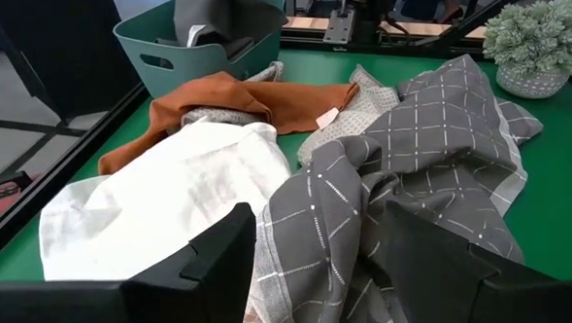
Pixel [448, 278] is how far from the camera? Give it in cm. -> ~6.6 cm
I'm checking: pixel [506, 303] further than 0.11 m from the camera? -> no
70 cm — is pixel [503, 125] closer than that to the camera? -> yes
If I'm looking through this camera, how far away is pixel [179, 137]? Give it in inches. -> ~13.1 in
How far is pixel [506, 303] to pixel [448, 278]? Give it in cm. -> ~1.6 cm
